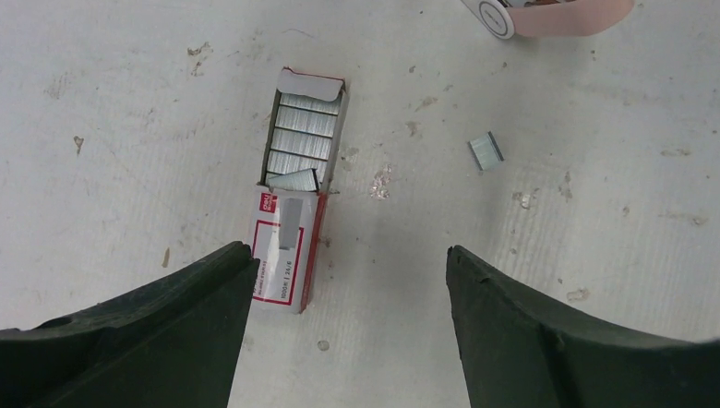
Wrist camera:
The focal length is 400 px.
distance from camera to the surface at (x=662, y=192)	20.8 centimetres
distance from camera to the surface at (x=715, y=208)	20.5 centimetres
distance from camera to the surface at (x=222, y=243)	24.0 centimetres
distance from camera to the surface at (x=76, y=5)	24.9 centimetres
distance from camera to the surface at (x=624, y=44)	20.9 centimetres
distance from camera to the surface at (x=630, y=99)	20.9 centimetres
